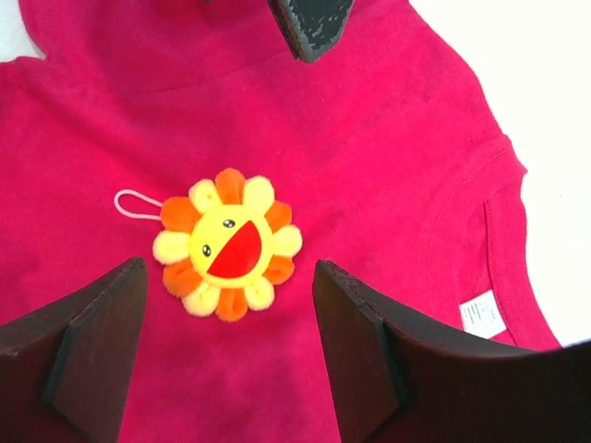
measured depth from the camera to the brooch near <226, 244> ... 7.3 in
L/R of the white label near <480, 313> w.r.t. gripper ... right
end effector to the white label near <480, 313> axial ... 1.0 in
